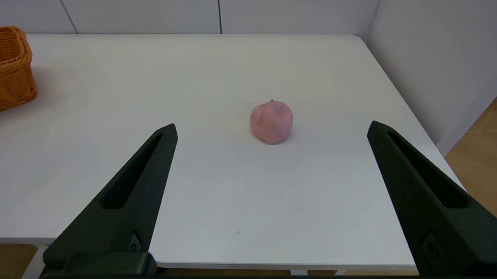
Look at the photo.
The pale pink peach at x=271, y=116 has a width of 6.3 cm.
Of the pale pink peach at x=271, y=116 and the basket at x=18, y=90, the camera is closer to the pale pink peach.
